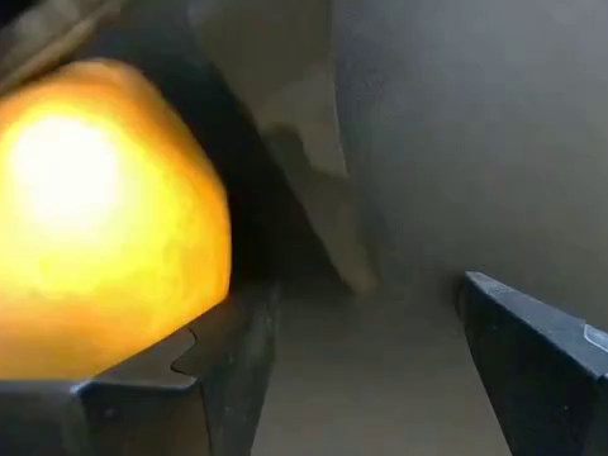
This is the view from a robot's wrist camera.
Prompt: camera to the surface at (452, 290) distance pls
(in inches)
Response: 4.5 inches.

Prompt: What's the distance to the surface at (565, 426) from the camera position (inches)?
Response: 2.4 inches.

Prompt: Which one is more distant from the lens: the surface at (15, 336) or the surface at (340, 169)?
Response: The surface at (340, 169).

